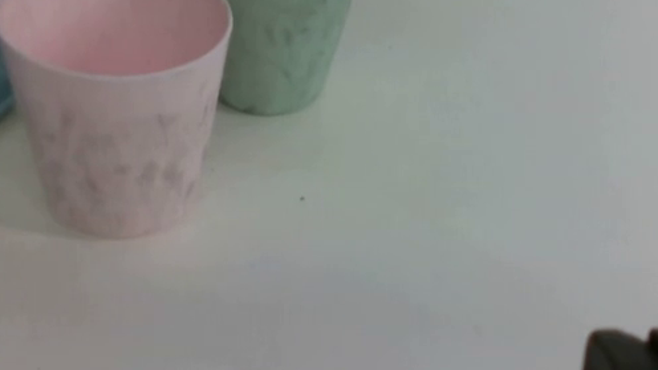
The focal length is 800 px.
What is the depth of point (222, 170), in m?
0.357
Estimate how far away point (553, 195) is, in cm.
38.0
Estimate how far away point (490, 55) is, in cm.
46.5
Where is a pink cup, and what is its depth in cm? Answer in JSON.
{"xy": [113, 43], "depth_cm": 32.2}
